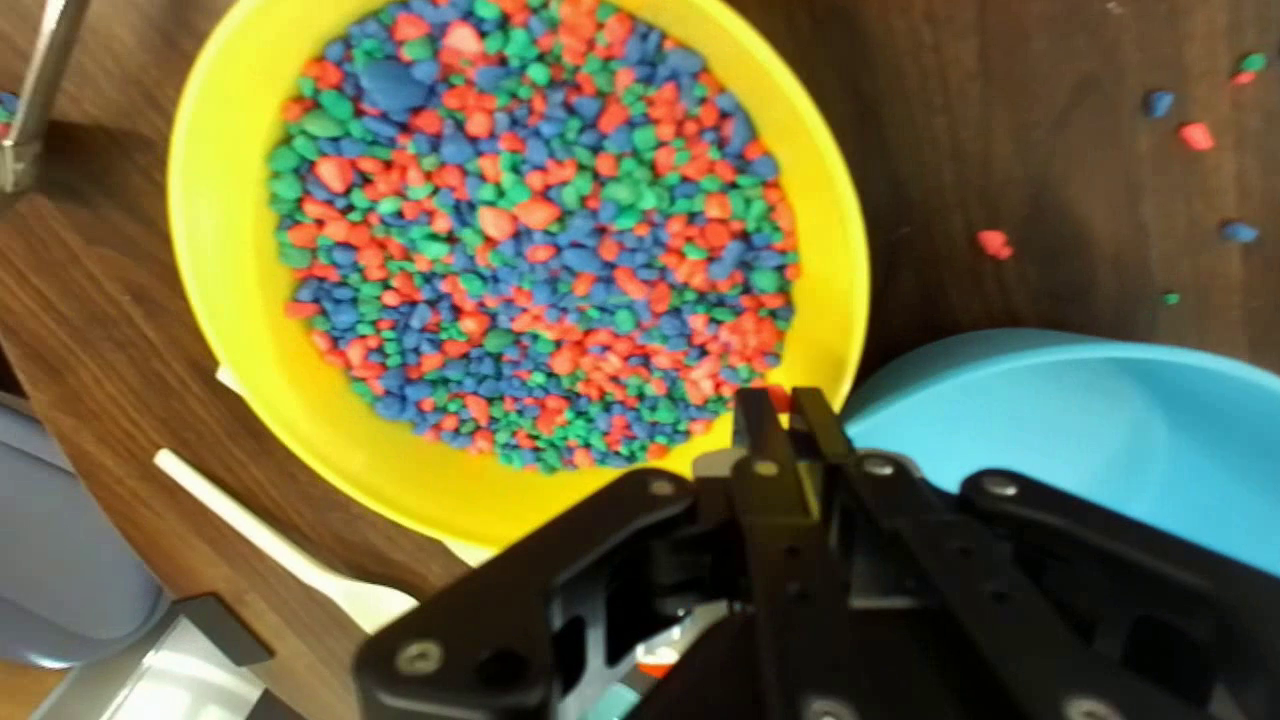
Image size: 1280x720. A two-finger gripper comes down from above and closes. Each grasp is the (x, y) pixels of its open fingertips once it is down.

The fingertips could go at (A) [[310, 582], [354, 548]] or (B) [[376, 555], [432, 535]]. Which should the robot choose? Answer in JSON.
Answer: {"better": "A", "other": "misses"}

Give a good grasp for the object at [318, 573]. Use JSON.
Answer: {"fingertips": [[267, 575], [345, 523]]}

